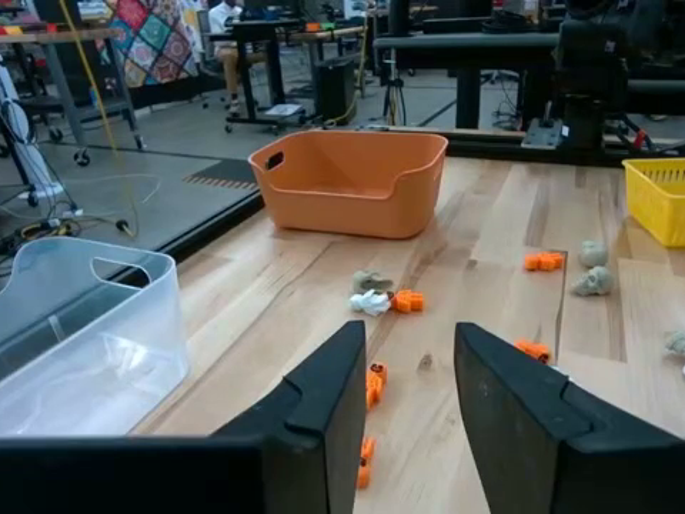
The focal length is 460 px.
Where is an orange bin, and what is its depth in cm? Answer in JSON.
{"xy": [347, 183], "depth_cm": 60.2}
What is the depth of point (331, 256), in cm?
46.1
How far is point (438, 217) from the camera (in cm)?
53.2
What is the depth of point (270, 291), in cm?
41.1
